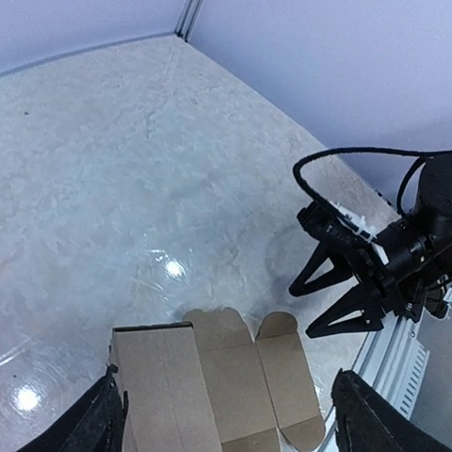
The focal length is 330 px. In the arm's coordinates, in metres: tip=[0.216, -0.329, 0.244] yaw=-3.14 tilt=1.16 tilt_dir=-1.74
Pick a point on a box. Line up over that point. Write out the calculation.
Box: at (196, 397)
Going straight down, the gripper lands at: (155, 420)
Gap right in the picture ≈ 0.027 m
Gap up in the picture ≈ 0.019 m
Picture right, in the arm's axes = (cos(yaw), sin(yaw)) = (cos(-3.14), sin(-3.14)) = (-1.000, -0.002)
Picture up, in the arm's axes = (-sin(yaw), cos(yaw)) = (0.002, -1.000)
Move = gap right × picture right + gap up × picture up = 0.027 × (-1.000, -0.002) + 0.019 × (0.002, -1.000) = (-0.027, -0.019) m
New position = tip + move = (0.216, -0.329) + (-0.027, -0.019) = (0.189, -0.348) m
Length of the move = √((-0.027)² + (-0.019)²) = 0.033 m
Lined up before the move (within 0.02 m)? 0.033 ≥ 0.02, so no
